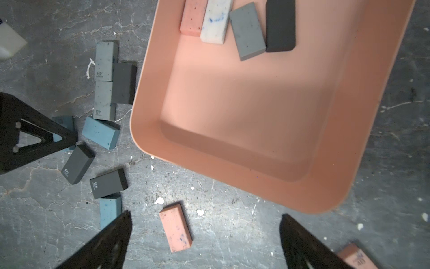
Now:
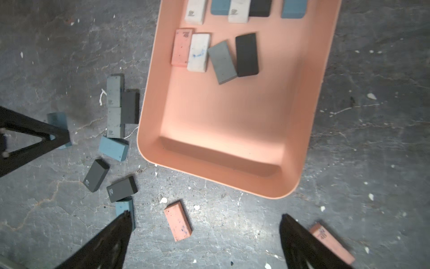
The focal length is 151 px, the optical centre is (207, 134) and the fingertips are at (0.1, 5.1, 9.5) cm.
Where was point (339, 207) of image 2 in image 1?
[382, 227]
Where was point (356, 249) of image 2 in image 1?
out of view
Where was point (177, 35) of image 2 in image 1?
out of view
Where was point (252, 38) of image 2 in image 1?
[291, 0]
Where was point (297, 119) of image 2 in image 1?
[342, 112]
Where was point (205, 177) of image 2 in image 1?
[214, 177]
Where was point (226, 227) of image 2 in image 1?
[235, 240]
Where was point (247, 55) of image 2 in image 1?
[281, 23]
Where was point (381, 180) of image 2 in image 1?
out of view
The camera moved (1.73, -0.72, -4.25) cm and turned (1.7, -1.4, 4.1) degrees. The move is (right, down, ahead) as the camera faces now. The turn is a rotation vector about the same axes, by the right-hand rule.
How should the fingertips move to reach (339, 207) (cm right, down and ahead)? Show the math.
Match in image 1: (382, 227)
Lens distortion: small
Without the rotation = (382, 227) rotated by (-1.7, 1.4, -4.1) degrees = (401, 223)
Shift in x = 401 − 339 = 62 px
Pixels from centre = 401 − 207 = 194 px
Depth = (focal length × move right − pixels from centre × move ahead) ÷ shift = (151 × 1.73 − 194 × (-4.25)) ÷ 62 = (261.23 − (-824.5)) ÷ 62 = 1085.73 ÷ 62 = 17.5 cm
Right of the camera ≈ 15.4 cm
Down from the camera ≈ 7.9 cm
Offset = (right, down, depth) − fingertips = (15.4, 7.9, 17.5) − (0.1, 5.1, 9.5) = (15.3, 2.8, 8.0) cm
Between the fingers? no
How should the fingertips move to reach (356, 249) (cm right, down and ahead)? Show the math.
Match in image 1: out of view, so can't triangulate
Depth by eye ≈ 17.7 cm
Right of the camera ≈ 17.6 cm
Down from the camera ≈ 12.5 cm
Offset = (right, down, depth) − fingertips = (17.6, 12.5, 17.7) − (0.1, 5.1, 9.5) = (17.5, 7.4, 8.2) cm
Between the fingers? no
